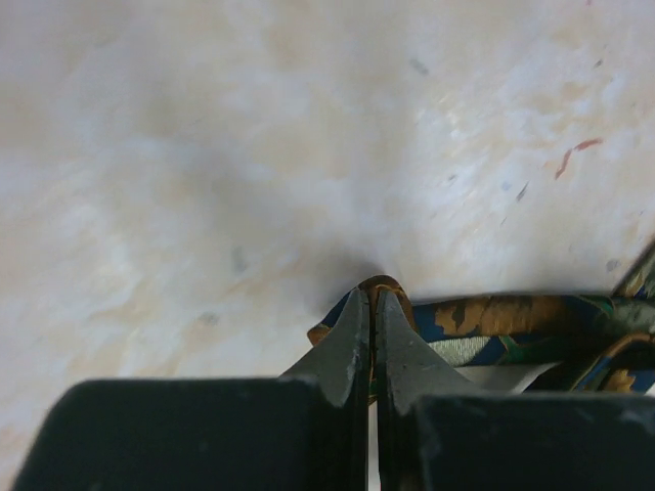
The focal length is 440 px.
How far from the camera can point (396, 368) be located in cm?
8.4

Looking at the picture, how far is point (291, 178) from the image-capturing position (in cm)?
15.4

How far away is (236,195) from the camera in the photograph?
15.4 centimetres

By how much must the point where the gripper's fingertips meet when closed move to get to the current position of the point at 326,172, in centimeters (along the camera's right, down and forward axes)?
(-1.6, -4.5, 0.6)

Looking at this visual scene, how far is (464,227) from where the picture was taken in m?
0.165

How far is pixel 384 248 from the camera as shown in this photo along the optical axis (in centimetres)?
16.6

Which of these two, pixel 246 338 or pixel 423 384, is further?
pixel 246 338

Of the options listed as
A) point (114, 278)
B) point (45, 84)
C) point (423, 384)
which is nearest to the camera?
point (423, 384)

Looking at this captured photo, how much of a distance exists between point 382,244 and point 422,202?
2.2cm

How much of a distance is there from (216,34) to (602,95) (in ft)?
0.443

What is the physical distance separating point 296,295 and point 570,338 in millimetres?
119

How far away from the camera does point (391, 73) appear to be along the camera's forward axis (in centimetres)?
14.4

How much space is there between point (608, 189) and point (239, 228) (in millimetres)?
143

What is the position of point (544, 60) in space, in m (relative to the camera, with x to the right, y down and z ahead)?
(0.076, -0.065, 0.146)

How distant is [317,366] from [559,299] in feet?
0.447

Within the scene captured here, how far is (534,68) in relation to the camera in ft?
0.482

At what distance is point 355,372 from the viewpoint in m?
0.082

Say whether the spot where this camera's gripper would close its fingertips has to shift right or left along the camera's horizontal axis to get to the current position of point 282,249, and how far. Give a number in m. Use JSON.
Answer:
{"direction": "left", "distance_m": 0.032}

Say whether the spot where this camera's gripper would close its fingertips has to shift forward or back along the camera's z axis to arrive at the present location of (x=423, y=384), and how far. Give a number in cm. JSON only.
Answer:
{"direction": "back", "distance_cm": 7.3}

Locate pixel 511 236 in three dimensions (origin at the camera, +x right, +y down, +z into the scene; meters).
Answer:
(0.073, -0.003, 0.168)

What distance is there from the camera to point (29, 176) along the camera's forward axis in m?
0.147

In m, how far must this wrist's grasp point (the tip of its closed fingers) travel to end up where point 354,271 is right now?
0.022

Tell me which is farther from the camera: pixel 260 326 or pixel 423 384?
pixel 260 326

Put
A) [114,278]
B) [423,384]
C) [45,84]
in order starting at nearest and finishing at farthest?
[423,384] → [45,84] → [114,278]

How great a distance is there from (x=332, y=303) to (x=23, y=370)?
0.114 m

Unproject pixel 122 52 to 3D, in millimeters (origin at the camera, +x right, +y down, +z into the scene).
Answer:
(-60, -57, 137)
